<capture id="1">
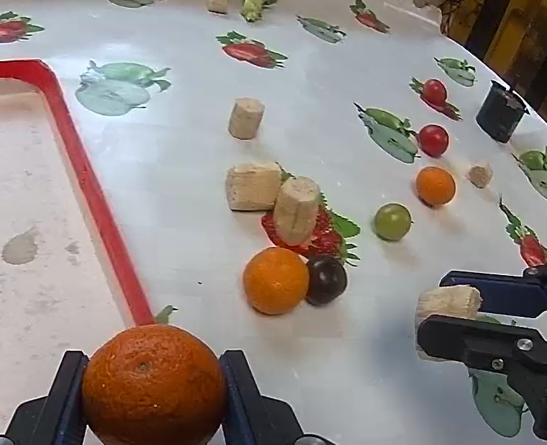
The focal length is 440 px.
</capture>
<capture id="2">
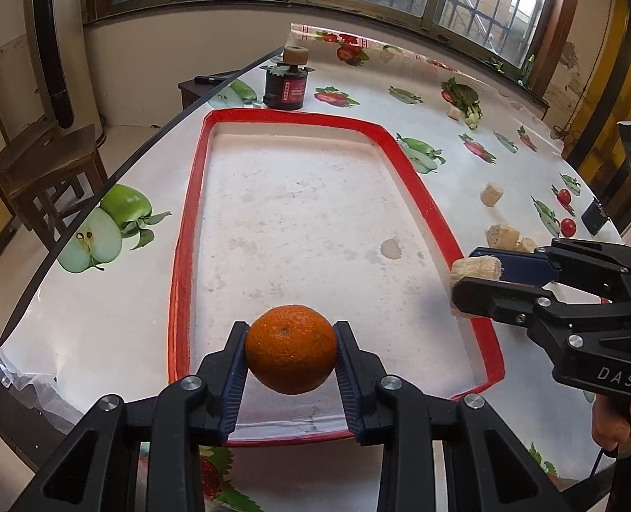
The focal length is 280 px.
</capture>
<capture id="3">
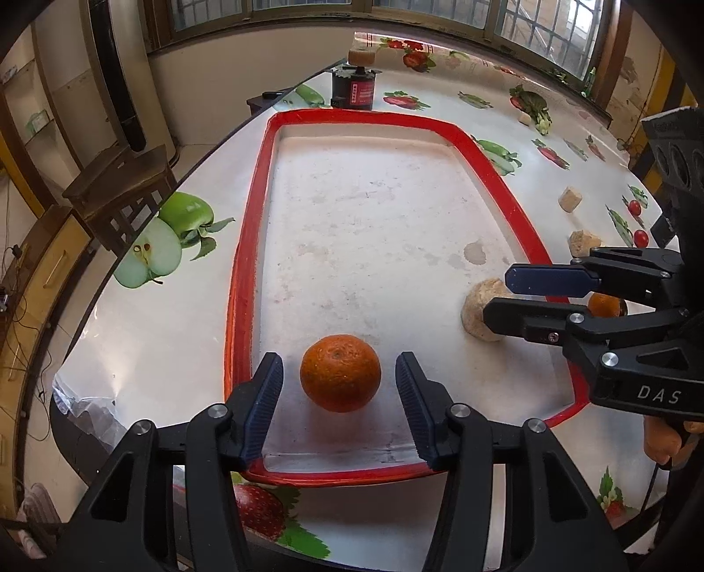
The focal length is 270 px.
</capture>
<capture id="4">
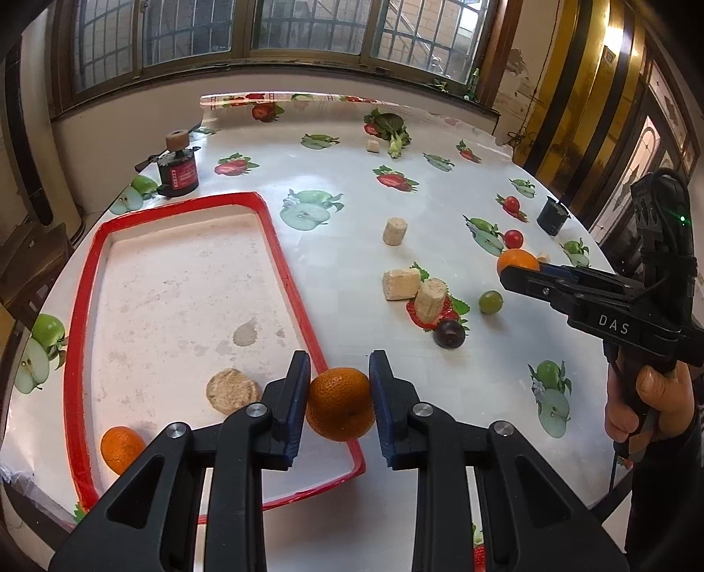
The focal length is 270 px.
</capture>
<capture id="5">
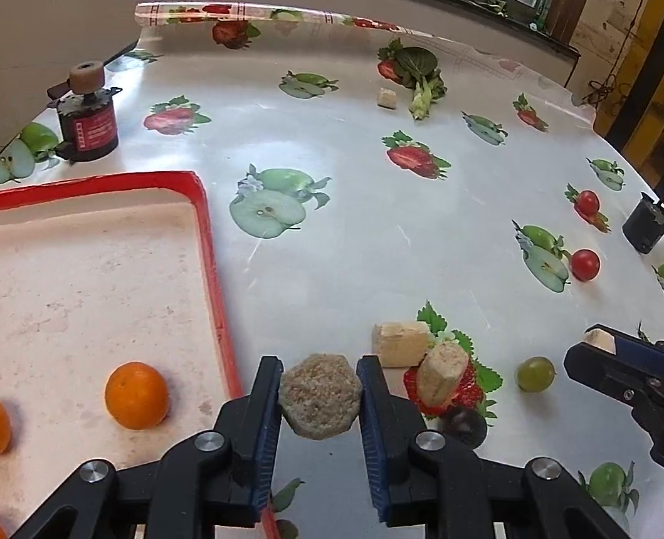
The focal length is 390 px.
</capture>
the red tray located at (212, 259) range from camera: 22.8 centimetres
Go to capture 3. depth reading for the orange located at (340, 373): 10.7 centimetres
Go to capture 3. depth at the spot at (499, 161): 27.1 centimetres
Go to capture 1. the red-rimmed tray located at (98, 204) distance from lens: 22.1 centimetres
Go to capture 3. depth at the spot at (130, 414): 11.4 centimetres
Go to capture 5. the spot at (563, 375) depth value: 25.8 centimetres
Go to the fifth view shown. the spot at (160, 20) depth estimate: 41.3 centimetres
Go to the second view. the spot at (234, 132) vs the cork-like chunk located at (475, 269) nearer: the cork-like chunk located at (475, 269)
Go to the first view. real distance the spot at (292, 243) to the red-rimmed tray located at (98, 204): 12.2 centimetres
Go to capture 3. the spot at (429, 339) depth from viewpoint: 15.0 centimetres
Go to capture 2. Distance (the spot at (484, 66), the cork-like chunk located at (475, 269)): 147.8 centimetres
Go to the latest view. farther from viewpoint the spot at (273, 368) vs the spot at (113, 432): the spot at (113, 432)
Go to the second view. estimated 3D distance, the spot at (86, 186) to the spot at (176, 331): 157.3 centimetres
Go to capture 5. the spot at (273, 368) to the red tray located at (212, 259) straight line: 13.2 centimetres
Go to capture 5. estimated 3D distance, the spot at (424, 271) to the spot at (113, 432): 24.4 centimetres
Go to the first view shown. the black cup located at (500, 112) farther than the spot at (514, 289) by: 34.5 centimetres
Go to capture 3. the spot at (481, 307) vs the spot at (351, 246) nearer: the spot at (481, 307)
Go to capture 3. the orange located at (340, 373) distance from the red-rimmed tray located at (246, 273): 7.6 centimetres
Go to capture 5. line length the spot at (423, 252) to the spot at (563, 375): 15.6 centimetres
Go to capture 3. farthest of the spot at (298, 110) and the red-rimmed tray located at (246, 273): the spot at (298, 110)
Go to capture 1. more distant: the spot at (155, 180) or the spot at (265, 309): the spot at (155, 180)
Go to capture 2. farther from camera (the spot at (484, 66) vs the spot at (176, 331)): the spot at (484, 66)
